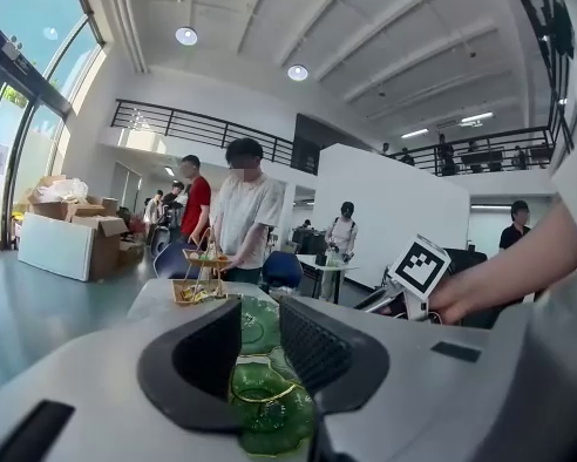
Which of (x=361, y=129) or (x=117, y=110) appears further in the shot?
(x=361, y=129)

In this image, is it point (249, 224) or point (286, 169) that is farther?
point (286, 169)

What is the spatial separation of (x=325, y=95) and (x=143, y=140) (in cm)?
600.8

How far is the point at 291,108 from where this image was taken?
16.124 ft

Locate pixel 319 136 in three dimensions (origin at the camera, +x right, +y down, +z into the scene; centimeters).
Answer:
(122.8, -343.2, 601.9)

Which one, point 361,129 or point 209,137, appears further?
point 361,129

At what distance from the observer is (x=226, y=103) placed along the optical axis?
396.0 centimetres

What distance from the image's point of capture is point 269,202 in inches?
42.54

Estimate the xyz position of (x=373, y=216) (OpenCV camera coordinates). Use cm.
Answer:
(185.9, -29.6, 377.0)

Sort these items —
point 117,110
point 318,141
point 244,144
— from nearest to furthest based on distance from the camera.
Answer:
point 244,144 < point 117,110 < point 318,141

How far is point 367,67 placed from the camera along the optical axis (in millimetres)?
4095

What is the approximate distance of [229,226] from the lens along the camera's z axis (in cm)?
113.0

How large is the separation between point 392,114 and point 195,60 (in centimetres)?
734.0

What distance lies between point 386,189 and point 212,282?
3.822m

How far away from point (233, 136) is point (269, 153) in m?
1.122

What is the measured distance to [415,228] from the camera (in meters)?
3.016

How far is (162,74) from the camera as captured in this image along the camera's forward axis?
288.3 centimetres

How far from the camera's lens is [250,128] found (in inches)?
171.06

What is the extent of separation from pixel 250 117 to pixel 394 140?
720.9cm

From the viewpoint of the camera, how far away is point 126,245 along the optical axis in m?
2.406

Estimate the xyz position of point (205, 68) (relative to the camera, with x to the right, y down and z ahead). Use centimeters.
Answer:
(-213.1, -452.8, 338.8)

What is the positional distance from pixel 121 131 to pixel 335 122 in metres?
6.642

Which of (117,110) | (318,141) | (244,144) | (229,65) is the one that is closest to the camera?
(244,144)
